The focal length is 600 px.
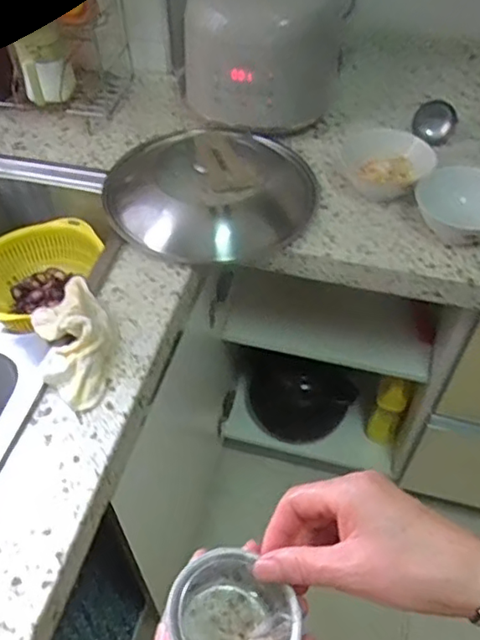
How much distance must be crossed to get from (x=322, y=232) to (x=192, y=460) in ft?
2.424

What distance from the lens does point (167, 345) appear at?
30.19 inches

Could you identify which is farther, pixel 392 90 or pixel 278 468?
pixel 278 468

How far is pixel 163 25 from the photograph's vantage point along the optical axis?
1015mm

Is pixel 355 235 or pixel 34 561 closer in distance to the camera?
pixel 34 561

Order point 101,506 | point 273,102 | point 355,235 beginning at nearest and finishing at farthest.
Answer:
point 101,506, point 355,235, point 273,102

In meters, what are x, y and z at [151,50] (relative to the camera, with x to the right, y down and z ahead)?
(-0.154, -0.464, 1.037)

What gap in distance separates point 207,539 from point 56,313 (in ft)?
2.695

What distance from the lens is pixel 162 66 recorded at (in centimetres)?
105.6

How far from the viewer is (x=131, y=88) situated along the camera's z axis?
3.556ft

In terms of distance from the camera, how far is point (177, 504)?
1371 mm

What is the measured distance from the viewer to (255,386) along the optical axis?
134.1 centimetres

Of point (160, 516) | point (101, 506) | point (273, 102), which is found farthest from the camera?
point (160, 516)

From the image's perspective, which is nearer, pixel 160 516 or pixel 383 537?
pixel 383 537

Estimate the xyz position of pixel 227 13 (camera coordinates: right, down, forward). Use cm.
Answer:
(-2.0, -46.2, 91.5)

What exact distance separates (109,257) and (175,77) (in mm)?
422

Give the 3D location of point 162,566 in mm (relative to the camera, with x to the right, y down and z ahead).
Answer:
(-176, 558, 1329)

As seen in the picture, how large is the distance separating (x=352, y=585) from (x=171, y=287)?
1.748ft

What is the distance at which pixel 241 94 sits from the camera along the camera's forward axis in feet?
3.087

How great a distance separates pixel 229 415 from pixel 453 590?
1.057 metres

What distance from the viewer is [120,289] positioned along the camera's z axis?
2.606ft

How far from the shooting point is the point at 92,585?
3.808 feet

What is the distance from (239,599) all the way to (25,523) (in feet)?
1.017
